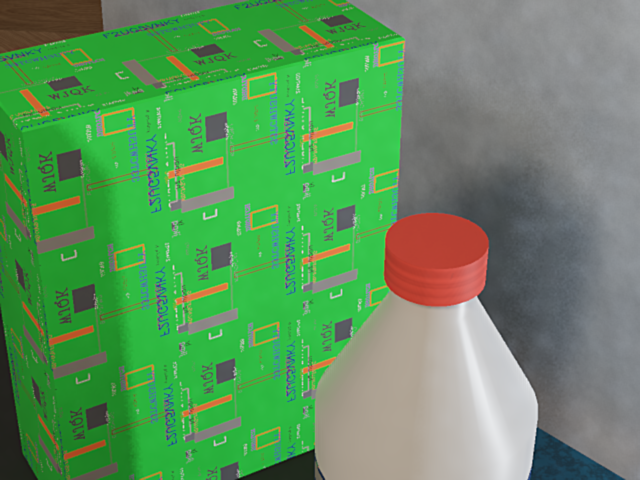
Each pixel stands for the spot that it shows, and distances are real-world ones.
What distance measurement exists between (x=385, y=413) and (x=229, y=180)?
0.144 m

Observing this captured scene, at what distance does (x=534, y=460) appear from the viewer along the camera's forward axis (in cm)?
116.0

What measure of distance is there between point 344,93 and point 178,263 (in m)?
0.092

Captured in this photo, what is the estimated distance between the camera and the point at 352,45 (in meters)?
0.504

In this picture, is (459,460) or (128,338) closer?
(459,460)

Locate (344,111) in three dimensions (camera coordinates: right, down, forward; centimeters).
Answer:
(1.0, -5.0, 51.4)

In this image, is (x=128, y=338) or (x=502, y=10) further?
(x=502, y=10)

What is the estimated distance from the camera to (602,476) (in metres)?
1.143

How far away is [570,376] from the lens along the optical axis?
1.221m

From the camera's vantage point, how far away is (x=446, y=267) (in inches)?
14.61

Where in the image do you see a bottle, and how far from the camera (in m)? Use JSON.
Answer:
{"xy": [427, 372], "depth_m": 0.384}

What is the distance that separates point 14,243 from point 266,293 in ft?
0.340

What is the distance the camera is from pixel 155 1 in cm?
147.3

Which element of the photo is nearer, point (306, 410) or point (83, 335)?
point (83, 335)

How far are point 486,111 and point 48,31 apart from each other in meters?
2.714

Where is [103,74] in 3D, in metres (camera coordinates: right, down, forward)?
(-0.079, -0.060, 0.481)

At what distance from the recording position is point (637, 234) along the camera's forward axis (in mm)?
1099

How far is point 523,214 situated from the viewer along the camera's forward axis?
118.6 centimetres
